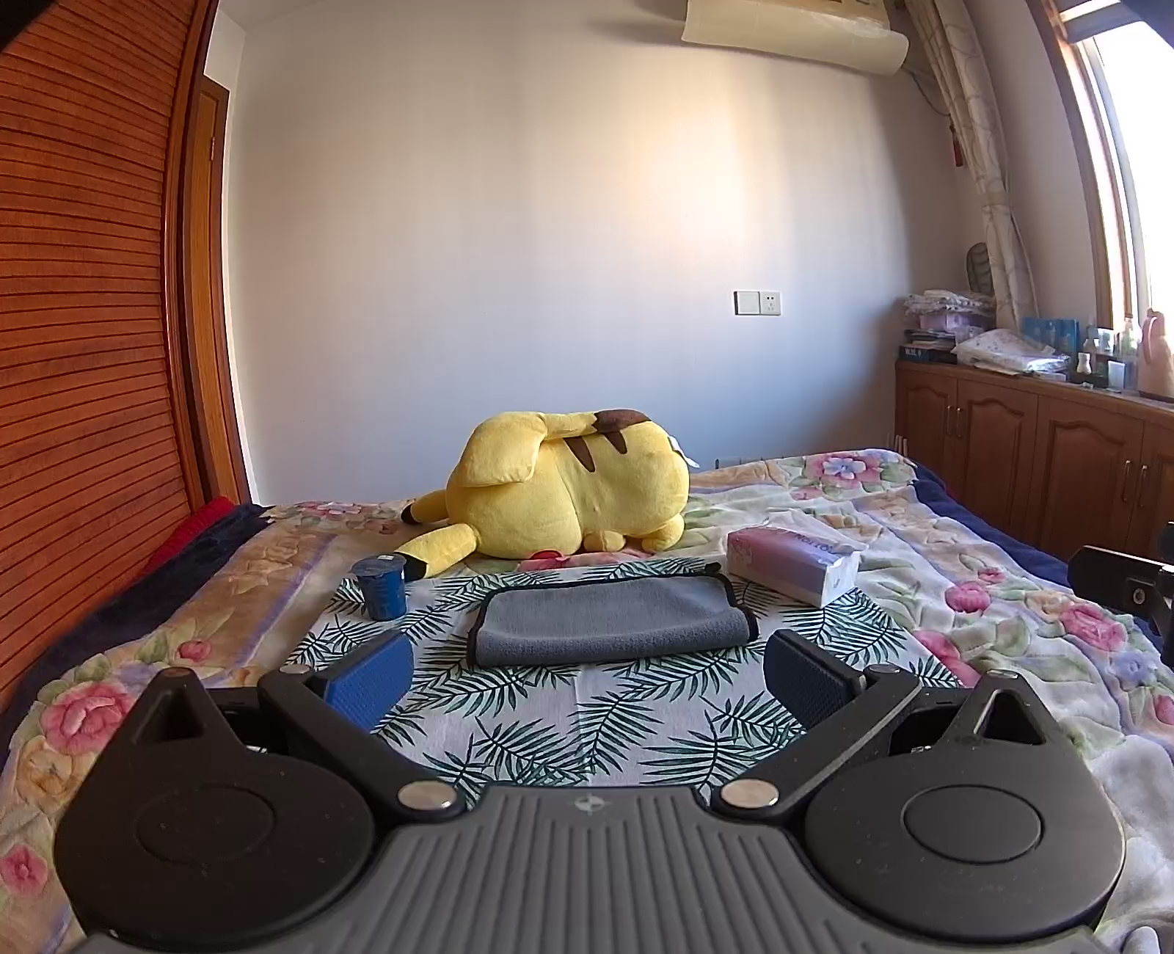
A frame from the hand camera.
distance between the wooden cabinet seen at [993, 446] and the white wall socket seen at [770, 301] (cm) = 89.9
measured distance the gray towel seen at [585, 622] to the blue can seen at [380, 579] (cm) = 24.2
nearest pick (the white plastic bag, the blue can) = blue can
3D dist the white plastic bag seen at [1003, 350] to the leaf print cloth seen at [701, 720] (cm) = 158.7
